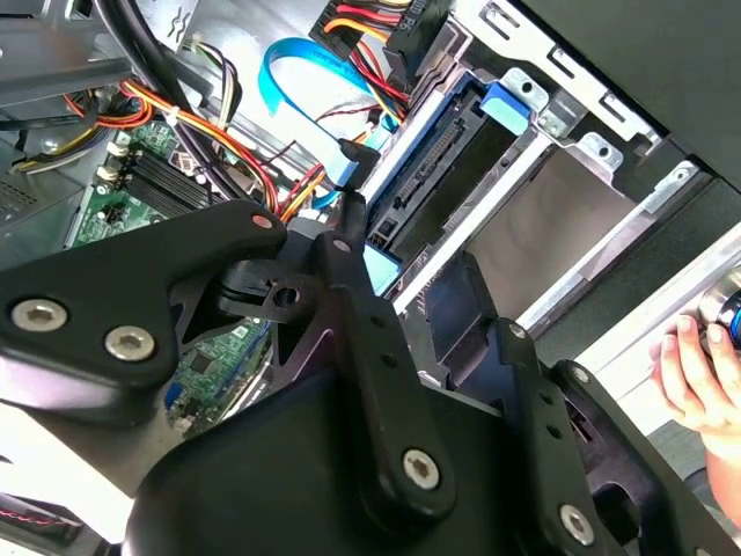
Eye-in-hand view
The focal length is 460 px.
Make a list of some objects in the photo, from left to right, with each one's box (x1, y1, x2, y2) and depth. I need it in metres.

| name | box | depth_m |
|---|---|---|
| black cable | [0, 115, 81, 132] | 0.292 |
| orange and red wire | [64, 95, 154, 130] | 0.272 |
| green circuit board | [68, 124, 269, 437] | 0.412 |
| black cable | [94, 0, 247, 198] | 0.207 |
| black power connector | [383, 0, 452, 90] | 0.121 |

